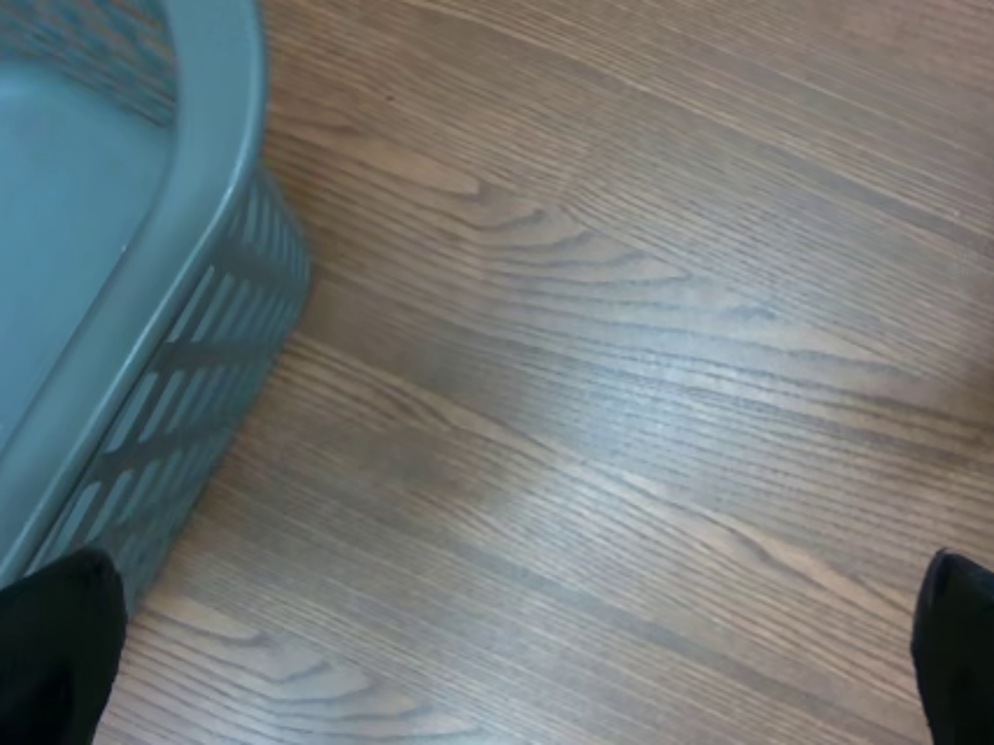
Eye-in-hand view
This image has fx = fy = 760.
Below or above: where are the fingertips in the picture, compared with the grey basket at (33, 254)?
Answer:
below
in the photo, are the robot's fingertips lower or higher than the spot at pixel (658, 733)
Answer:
higher
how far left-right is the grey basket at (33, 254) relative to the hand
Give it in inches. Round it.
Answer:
left 11 in
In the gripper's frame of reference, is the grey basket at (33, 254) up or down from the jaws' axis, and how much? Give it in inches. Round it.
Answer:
down 3 in
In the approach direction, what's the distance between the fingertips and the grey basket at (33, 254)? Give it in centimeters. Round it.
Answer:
33 cm
